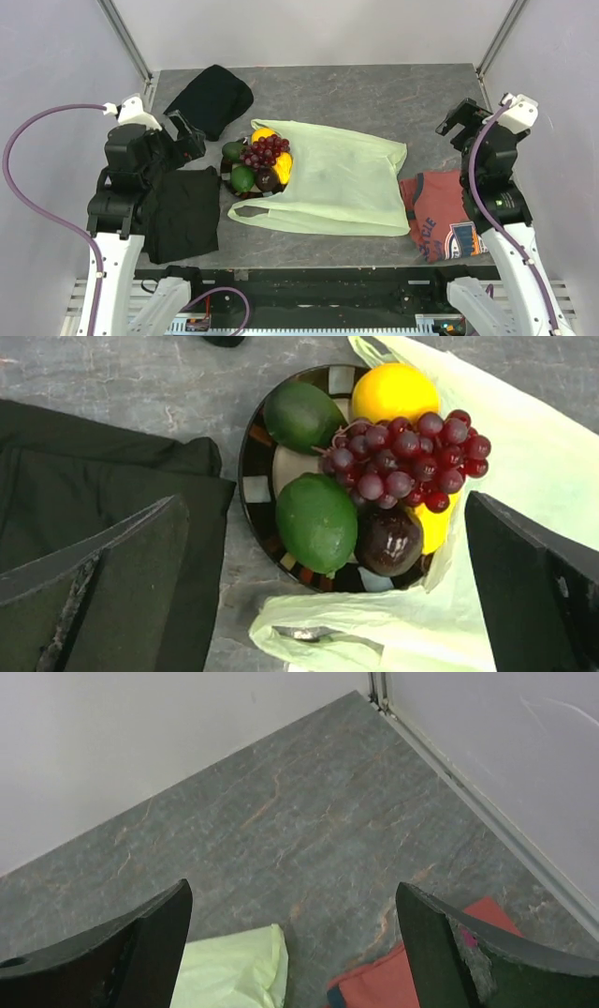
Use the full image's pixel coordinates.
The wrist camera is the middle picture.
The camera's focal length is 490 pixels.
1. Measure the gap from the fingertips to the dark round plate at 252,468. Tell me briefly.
Around 28.6 centimeters to the dark round plate at 252,468.
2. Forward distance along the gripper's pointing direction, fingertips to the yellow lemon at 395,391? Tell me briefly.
Still 22.4 centimeters.
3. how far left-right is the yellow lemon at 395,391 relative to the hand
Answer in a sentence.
That's 5.8 centimeters to the right.
